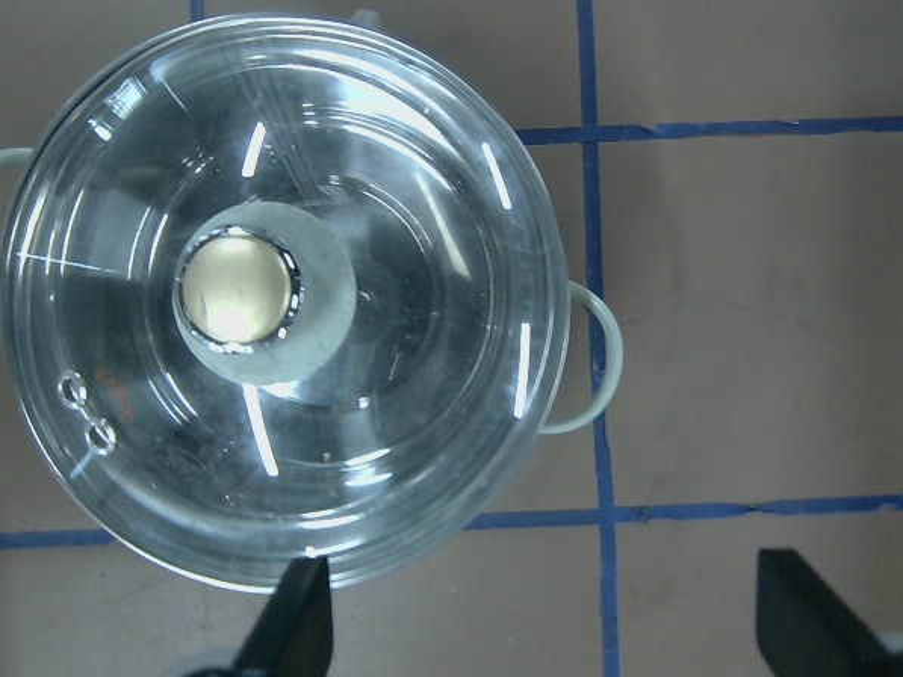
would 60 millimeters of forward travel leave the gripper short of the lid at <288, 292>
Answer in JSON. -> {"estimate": true}
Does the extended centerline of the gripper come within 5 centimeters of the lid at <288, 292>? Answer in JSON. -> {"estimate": false}
